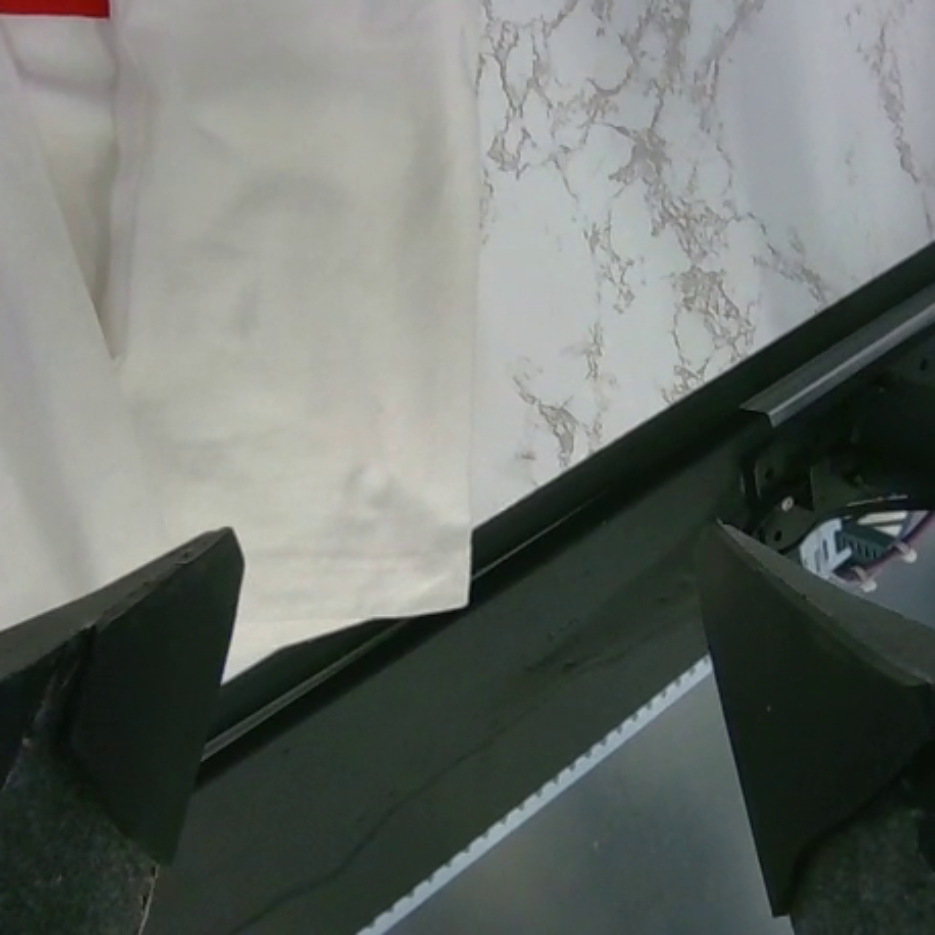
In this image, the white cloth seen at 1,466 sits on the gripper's left.
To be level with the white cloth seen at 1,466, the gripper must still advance 6.8 centimetres.
